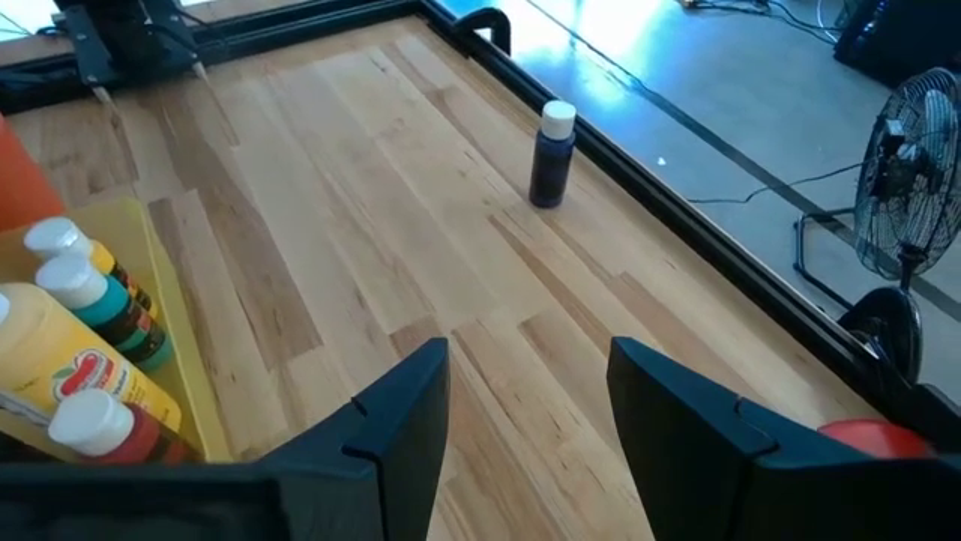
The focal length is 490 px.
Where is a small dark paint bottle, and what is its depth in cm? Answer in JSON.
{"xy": [556, 134], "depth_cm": 40.5}
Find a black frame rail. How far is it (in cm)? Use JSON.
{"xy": [41, 83], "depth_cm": 53.5}
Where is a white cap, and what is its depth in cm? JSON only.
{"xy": [92, 423], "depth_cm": 22.9}
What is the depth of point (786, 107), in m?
2.112
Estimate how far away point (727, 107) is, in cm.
209.8
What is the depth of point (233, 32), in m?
0.647
